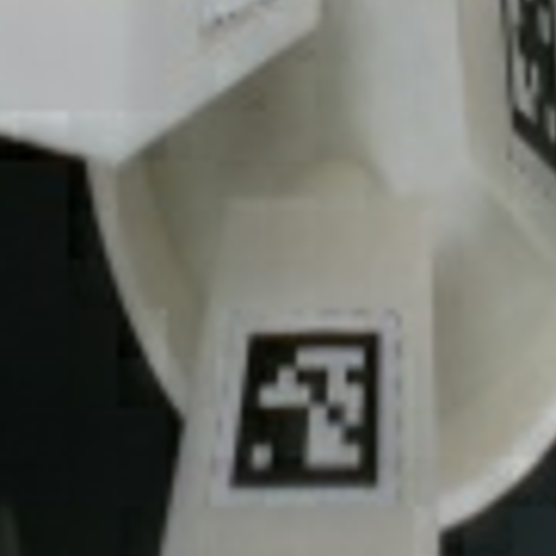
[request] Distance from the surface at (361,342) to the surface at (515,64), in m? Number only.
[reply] 0.036
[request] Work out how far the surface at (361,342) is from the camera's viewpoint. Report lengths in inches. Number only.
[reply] 6.1
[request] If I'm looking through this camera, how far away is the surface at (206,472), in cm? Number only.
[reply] 14.0
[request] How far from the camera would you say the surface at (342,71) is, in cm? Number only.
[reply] 18.9
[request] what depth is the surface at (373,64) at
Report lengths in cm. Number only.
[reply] 18.7
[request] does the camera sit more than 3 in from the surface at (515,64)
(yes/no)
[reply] yes
